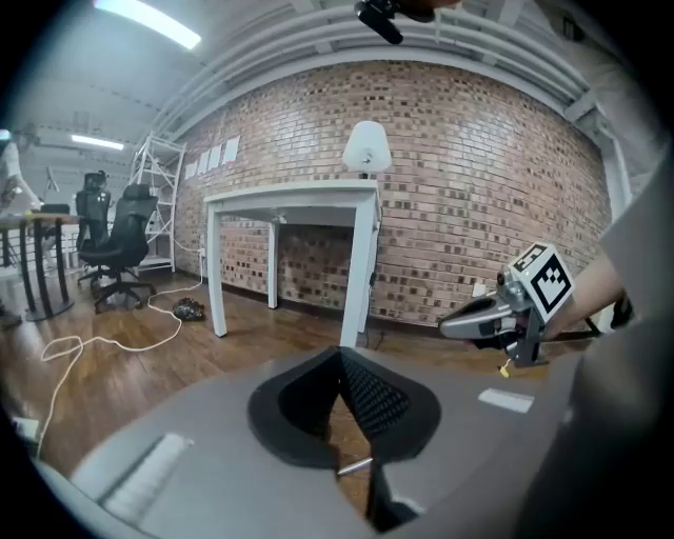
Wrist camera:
**Question:** Find the distance between the surface at (374, 141) and the surface at (252, 173).
**Answer:** Somewhere around 1191 mm.

**Question:** How far does the surface at (453, 171) lie from the point of view of this shot?
**Answer:** About 810 mm.

**Question:** Estimate how far from the lens the surface at (286, 244) is.
**Answer:** Around 1181 mm.

**Question:** quick check: the surface at (252, 173) or the surface at (202, 231) closer to cam?
**Answer:** The surface at (252, 173) is the nearer one.

